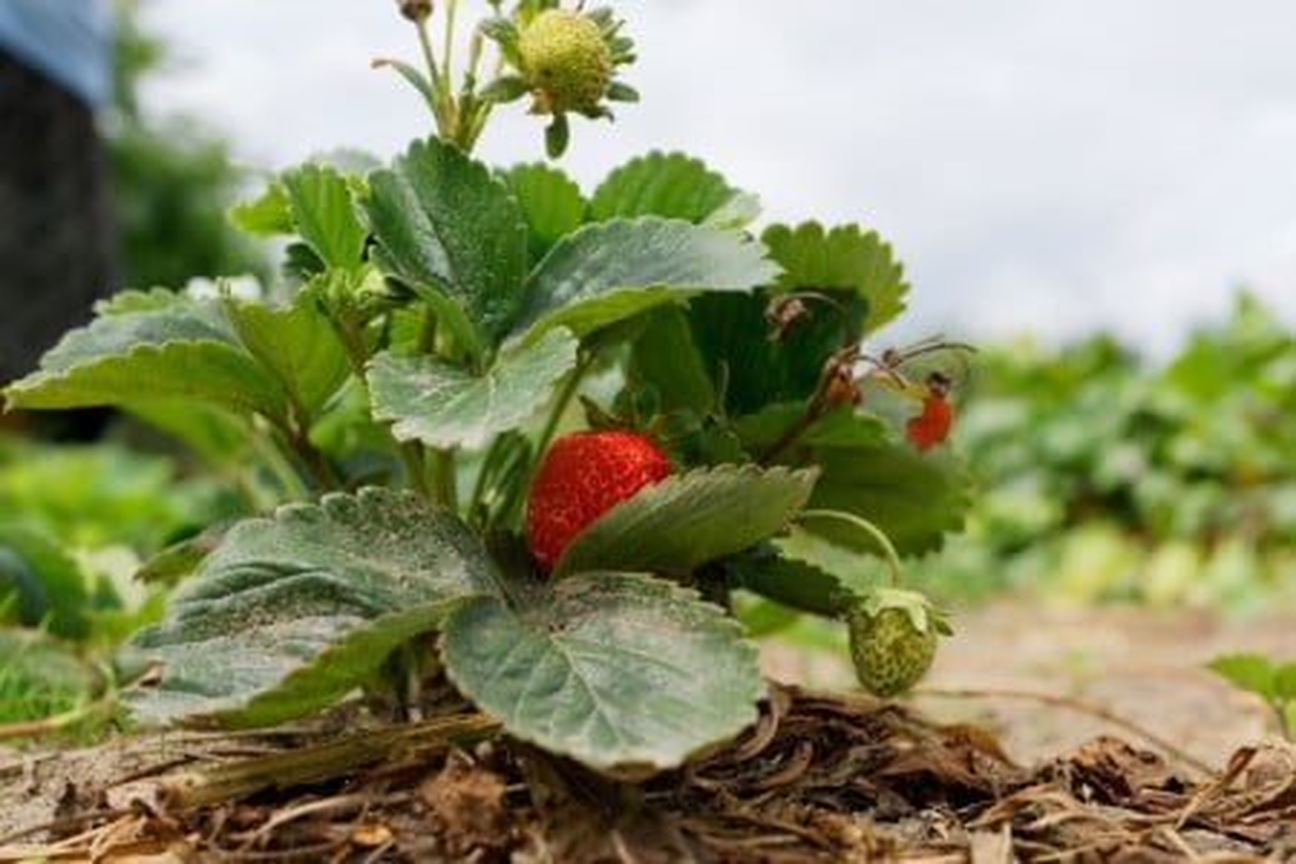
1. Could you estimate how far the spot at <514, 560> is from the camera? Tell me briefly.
It's 53.0 centimetres away.
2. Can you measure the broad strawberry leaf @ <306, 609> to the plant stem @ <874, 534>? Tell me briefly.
roughly 12.5 centimetres
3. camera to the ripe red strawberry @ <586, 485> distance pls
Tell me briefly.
Close to 51.1 centimetres.
